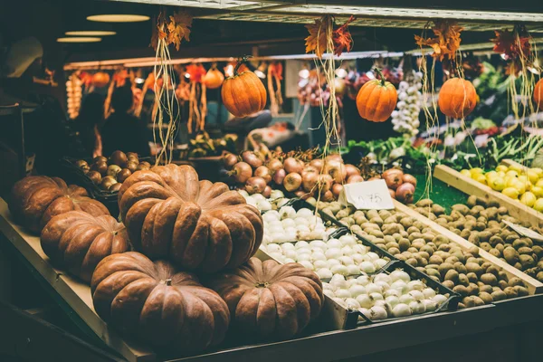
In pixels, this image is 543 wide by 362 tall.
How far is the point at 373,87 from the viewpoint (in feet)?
12.9

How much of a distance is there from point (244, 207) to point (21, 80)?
365 cm

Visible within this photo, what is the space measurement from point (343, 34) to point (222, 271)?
153cm

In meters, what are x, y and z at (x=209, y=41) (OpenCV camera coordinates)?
(-0.60, -1.36, 6.06)

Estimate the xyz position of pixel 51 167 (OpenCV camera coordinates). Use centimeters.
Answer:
(-148, -9, 418)

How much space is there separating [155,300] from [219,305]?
32 centimetres

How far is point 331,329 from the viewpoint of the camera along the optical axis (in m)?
3.22

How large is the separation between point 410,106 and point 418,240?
376 centimetres

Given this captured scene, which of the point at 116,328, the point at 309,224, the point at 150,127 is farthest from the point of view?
the point at 150,127

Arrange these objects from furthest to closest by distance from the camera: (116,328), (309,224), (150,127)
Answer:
(150,127)
(309,224)
(116,328)

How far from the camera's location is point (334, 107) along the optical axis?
3406 millimetres

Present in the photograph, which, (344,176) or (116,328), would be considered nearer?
(116,328)

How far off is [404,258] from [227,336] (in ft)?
4.81

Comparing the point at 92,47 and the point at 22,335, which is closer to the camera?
the point at 22,335

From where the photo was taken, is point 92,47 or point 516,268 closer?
point 516,268

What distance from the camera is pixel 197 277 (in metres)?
2.98

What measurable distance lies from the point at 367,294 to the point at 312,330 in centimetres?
42

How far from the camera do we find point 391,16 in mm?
3789

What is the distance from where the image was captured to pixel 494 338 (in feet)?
12.7

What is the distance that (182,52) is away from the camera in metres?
7.05

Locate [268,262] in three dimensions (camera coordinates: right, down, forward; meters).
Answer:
(-0.02, 0.44, 3.33)

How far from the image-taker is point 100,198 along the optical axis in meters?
3.93

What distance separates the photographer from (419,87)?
7.57 m
